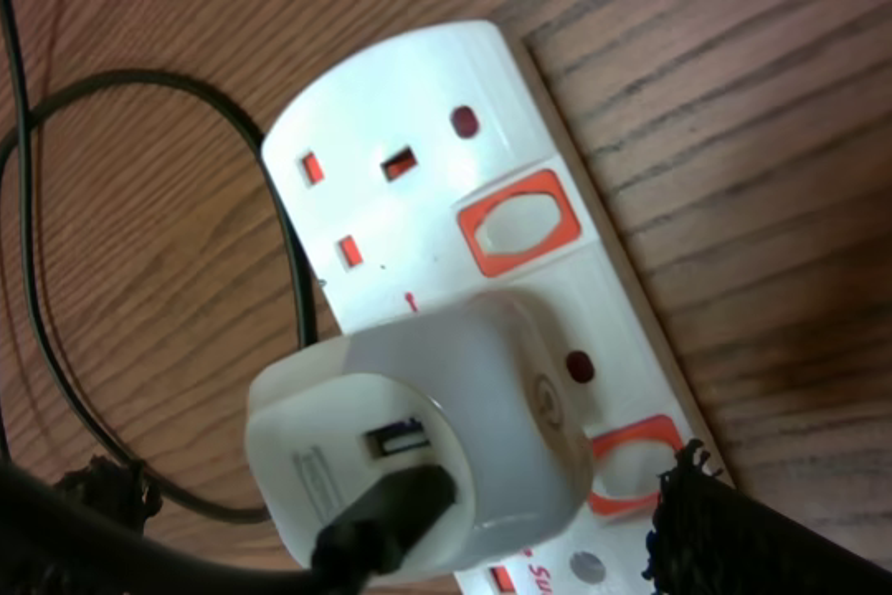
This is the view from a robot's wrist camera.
For this image, determine the depth of the white adapter block seen at (441,412). A rough figure will do.
=> Approximately 3 inches.
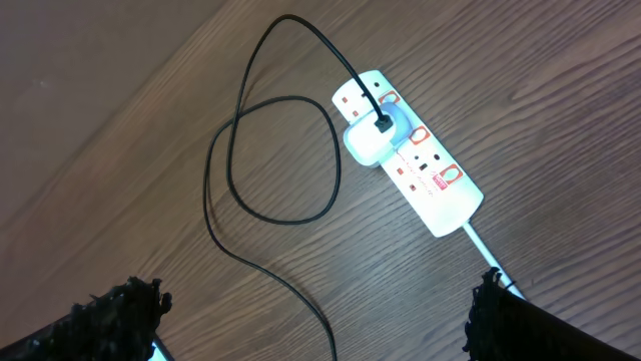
For this image, determine the depth of the strip seen at (426,171). A rough figure will do.
=> Approximately 14 inches.
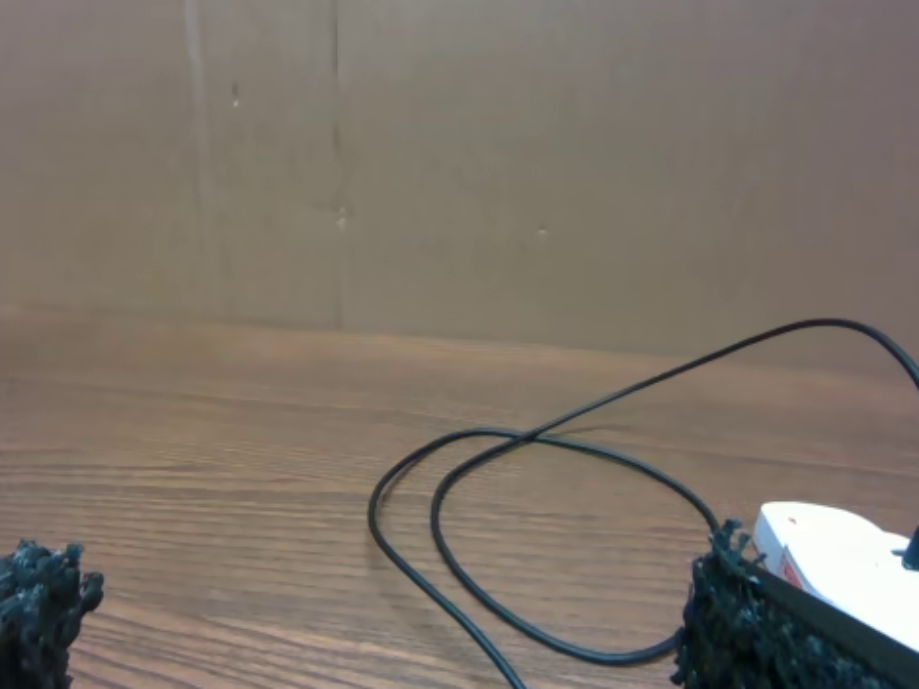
For this image, determine the depth of the socket. A rough figure will do.
=> Approximately 11 inches.
